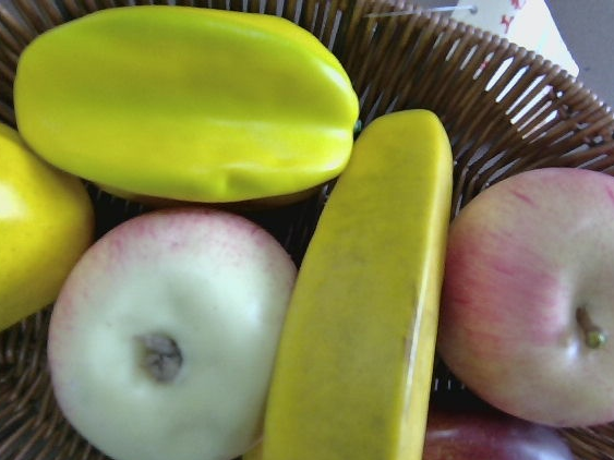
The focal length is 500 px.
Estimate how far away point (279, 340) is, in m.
0.135
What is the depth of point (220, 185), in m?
0.141
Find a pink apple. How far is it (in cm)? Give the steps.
Location: (551, 329)
Opposite edges: (551, 169), (551, 424)
Apparent span = 424 - 169 = 255 px
Actual span ≈ 7.7 cm
Distance from the camera = focal length · actual span / apparent span = 500 · 7.7 / 255 = 15.1 cm
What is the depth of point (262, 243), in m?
0.148
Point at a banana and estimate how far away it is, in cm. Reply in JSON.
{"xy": [345, 416], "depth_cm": 11.8}
